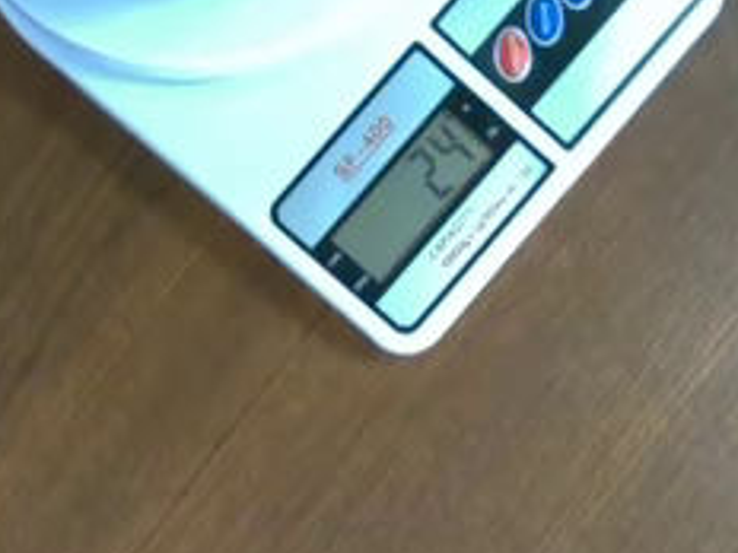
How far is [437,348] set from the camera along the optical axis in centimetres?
32.1

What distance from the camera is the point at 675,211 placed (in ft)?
1.075

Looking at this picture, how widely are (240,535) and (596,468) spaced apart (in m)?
0.112

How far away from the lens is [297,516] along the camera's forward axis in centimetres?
31.3

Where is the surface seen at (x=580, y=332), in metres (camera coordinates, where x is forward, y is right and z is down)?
(0.322, 0.065, 0.018)

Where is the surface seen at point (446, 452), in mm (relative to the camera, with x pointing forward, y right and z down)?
(316, 24, 55)

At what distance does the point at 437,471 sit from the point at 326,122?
0.110 metres

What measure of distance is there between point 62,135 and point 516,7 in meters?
0.145

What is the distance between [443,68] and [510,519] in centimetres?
13.7

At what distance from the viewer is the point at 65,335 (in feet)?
1.051

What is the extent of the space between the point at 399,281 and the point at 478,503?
2.87 inches

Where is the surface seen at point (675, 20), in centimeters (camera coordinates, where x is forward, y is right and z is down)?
(32.0, 9.1, -7.6)

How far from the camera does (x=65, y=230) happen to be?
12.80 inches

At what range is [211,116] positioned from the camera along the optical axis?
0.305 m

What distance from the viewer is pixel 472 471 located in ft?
1.035

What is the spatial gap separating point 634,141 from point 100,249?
170 mm

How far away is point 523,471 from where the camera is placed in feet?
1.035

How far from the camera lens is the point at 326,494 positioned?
12.36 inches
